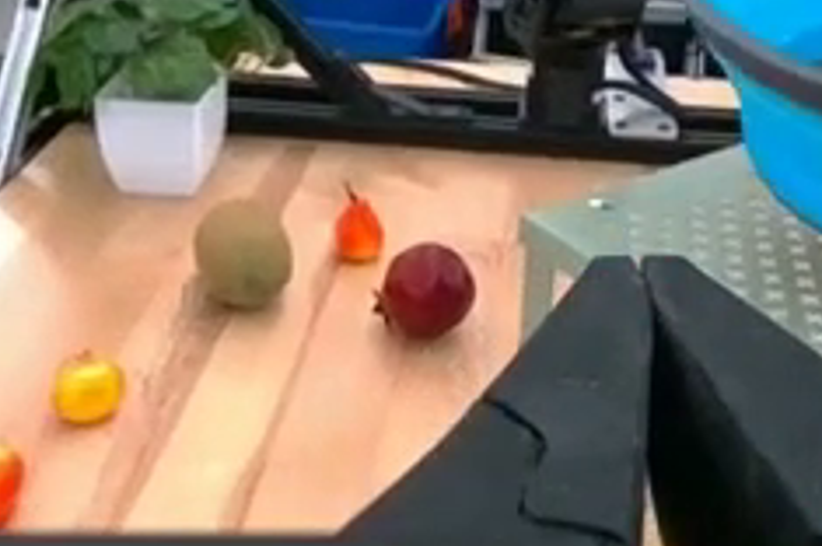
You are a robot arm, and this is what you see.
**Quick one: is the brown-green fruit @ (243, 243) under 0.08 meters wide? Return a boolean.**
True

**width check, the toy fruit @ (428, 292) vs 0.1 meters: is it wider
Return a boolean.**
False

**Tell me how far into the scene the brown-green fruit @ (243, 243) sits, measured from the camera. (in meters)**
Maybe 0.597 meters.

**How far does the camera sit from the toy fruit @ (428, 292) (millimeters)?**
The depth is 580 millimeters.

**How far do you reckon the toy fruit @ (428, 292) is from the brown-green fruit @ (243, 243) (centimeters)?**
Estimated: 10.4 centimeters.

